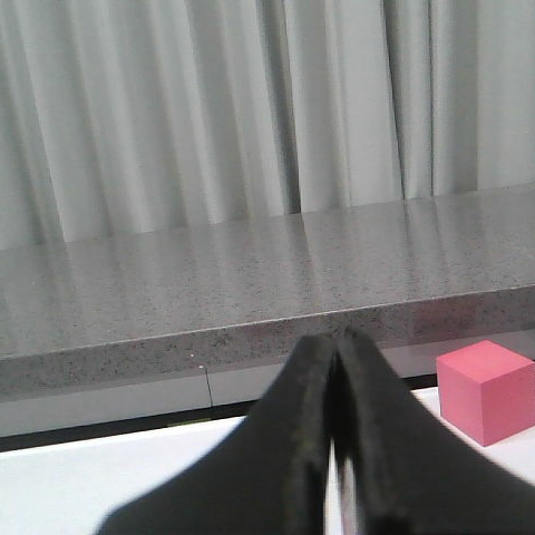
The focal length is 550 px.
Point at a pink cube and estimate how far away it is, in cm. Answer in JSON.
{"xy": [486, 381], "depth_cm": 45.4}
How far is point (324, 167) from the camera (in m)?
1.193
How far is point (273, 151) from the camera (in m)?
1.151
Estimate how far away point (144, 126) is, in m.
1.147
